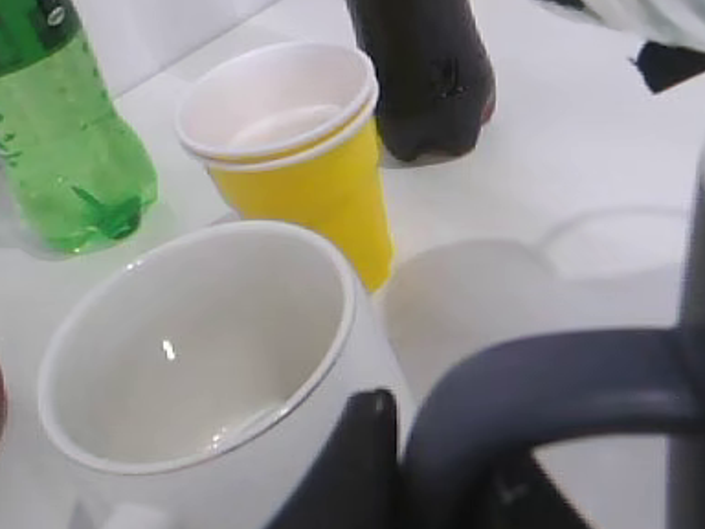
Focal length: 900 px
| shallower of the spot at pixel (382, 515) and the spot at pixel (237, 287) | The spot at pixel (382, 515). |
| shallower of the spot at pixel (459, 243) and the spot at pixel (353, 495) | The spot at pixel (353, 495). |
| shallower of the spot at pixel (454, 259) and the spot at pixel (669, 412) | The spot at pixel (669, 412). |
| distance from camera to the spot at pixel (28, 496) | 0.32 m. |
